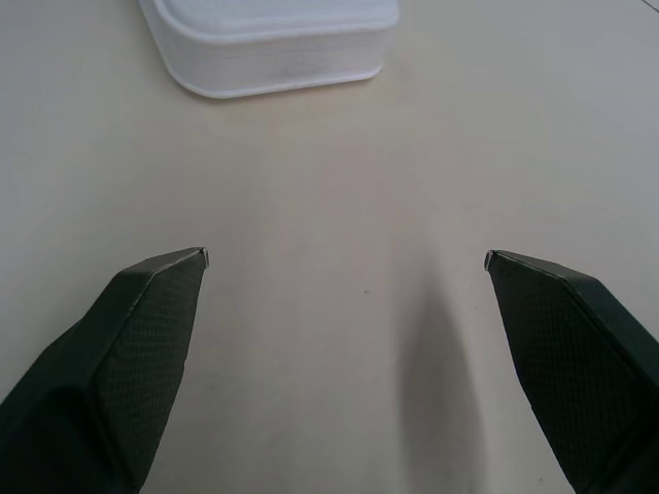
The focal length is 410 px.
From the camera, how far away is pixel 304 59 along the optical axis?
13.7 centimetres

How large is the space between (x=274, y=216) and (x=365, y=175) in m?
0.04

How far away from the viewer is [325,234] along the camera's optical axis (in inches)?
4.86

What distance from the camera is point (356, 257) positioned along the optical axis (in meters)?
0.12

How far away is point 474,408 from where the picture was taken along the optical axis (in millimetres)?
104

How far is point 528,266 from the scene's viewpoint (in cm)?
8.1

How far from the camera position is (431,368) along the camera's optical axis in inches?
4.24

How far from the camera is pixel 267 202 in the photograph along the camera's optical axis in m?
0.12

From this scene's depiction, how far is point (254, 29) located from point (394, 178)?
6.5cm

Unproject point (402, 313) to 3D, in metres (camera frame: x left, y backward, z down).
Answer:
(-0.022, -0.115, 0.019)

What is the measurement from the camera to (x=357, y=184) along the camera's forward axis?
0.14 meters

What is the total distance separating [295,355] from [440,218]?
0.07 meters

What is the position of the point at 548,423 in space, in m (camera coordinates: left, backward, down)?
(-0.040, -0.072, 0.032)

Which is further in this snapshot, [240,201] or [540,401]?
[240,201]

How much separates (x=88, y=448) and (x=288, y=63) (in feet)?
0.40

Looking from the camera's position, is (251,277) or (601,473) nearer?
(601,473)

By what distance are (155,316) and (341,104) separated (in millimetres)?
114

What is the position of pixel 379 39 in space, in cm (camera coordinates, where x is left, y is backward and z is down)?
(-1.9, -14.1, -7.2)

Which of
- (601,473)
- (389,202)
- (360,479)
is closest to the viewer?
(601,473)

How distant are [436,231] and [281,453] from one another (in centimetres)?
8.0

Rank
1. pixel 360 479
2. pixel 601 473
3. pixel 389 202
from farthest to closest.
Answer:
pixel 389 202 > pixel 360 479 > pixel 601 473

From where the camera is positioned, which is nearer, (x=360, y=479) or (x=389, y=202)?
(x=360, y=479)

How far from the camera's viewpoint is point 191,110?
0.455ft
